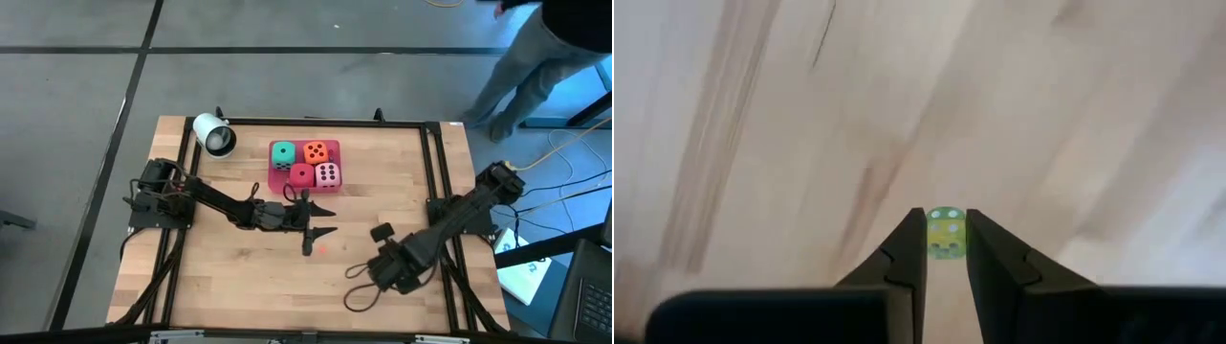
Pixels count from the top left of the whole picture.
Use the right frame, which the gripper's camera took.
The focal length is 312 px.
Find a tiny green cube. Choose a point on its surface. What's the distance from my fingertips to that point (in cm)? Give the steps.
Where the fingertips would meet: pixel (949, 222), depth: about 10.9 cm
Tiny green cube: pixel (947, 232), depth: about 10.7 cm
Forward = object depth - fingertip depth = 10.7 - 10.9 = -0.2 cm
Right of the fingertips: about -0.1 cm
Down from the fingertips: about 0.3 cm
Total distance = sqrt(forward^2 + right^2 + down^2) = sqrt((-0.2)^2 + (-0.1)^2 + 0.3^2) = 0.4 cm
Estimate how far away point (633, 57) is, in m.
0.158
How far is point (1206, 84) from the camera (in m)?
0.200
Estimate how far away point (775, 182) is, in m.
0.188
